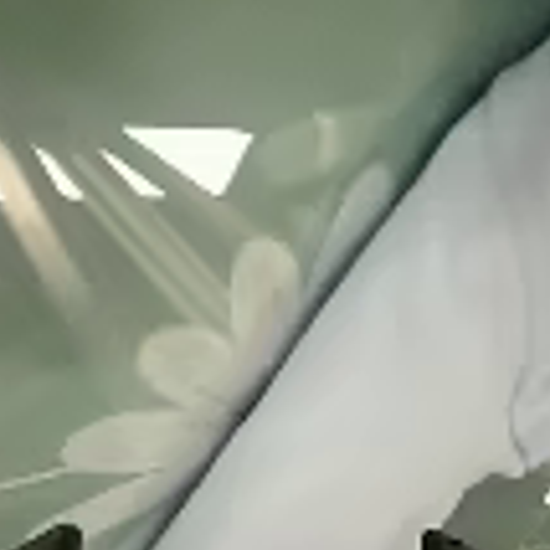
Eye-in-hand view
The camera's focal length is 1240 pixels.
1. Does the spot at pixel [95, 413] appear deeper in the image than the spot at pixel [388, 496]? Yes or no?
no
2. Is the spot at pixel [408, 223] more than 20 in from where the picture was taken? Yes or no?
no
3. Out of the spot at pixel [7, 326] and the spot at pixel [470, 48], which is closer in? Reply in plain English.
The spot at pixel [7, 326], I think.
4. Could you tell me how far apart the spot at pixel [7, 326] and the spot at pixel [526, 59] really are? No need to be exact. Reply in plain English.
About 4 in.
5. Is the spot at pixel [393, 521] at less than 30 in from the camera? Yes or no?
yes
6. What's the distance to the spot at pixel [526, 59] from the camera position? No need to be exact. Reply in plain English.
Somewhere near 8 in.
